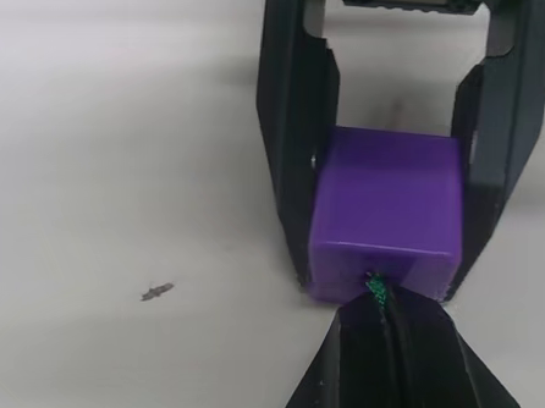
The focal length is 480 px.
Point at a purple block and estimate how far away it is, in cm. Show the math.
Position in the image: (386, 216)
Edges: (313, 214), (461, 214)
Apparent size = 461 - 313 = 148 px
Actual size ≈ 2.8 cm
Distance from the camera = focal length * actual size / apparent size = 480 * 2.8 / 148 = 9.1 cm
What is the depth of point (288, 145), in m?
0.092
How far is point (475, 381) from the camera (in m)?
0.066
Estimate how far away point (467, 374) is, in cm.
6.7
